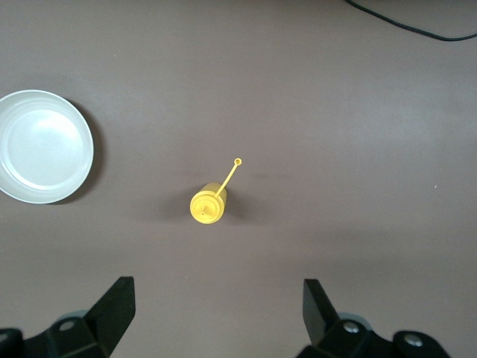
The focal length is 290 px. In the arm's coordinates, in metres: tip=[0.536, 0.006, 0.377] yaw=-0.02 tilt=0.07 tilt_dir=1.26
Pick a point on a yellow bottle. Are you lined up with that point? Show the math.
Yellow bottle: at (207, 203)
Spot straight below the gripper: (229, 201)
Offset right in the picture ≈ -0.027 m
Offset up in the picture ≈ 0.016 m
Picture right, in the arm's axes = (cos(yaw), sin(yaw)) = (cos(-0.02), sin(-0.02)) = (1.000, -0.020)
Picture up, in the arm's axes = (-sin(yaw), cos(yaw)) = (0.020, 1.000)
Move = offset right * picture right + offset up * picture up = -0.027 * (1.000, -0.020) + 0.016 * (0.020, 1.000) = (-0.027, 0.017) m
Goal = tip + move = (0.536, 0.006) + (-0.027, 0.017) = (0.509, 0.023) m
Length of the move = sqrt((-0.027)^2 + 0.017^2) = 0.032 m
Lined up (within 0.02 m)? 0.032 >= 0.02, so no
